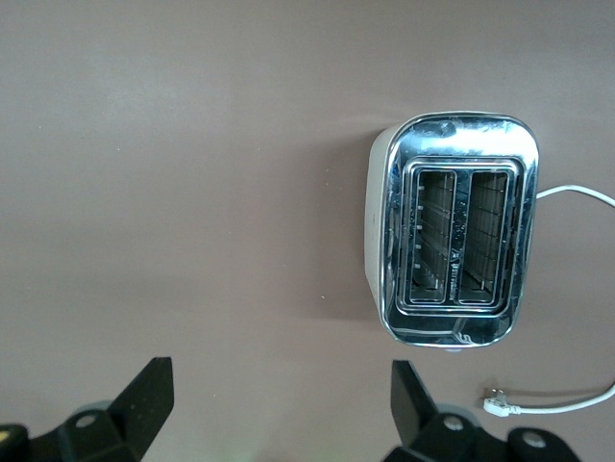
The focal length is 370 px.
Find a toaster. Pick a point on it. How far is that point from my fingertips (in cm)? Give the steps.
Where the fingertips would meet: at (285, 368), depth ≈ 16.4 cm
Toaster: at (454, 175), depth ≈ 36.9 cm
Forward = object depth - fingertip depth = 36.9 - 16.4 = 20.5 cm
Right of the fingertips ≈ 15.4 cm
Down from the fingertips ≈ -11.6 cm
Total distance = sqrt(forward^2 + right^2 + down^2) = sqrt(20.5^2 + 15.4^2 + (-11.6)^2) = 28.1 cm
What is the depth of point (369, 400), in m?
0.621
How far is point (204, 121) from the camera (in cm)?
54.5
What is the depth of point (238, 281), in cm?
58.9
